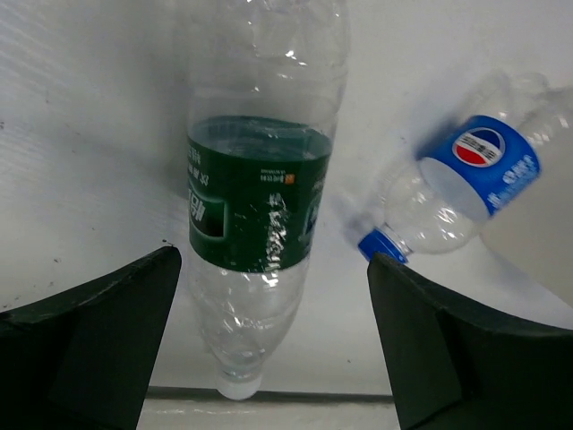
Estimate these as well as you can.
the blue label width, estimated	5.2 cm
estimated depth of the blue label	20.3 cm
